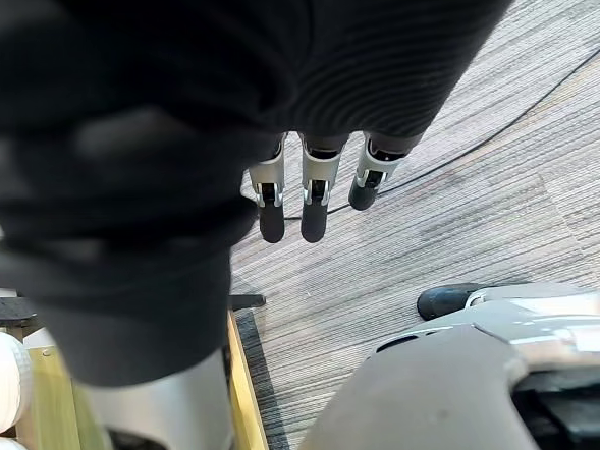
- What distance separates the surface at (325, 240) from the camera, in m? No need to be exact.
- about 0.62 meters
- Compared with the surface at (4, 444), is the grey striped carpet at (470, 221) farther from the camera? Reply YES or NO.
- YES
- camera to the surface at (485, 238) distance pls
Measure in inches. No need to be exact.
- about 19 inches
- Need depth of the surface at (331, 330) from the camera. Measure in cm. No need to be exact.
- about 58 centimeters
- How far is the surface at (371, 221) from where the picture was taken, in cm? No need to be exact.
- about 58 centimeters
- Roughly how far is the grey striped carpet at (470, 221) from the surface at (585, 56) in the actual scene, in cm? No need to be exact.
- about 30 centimeters
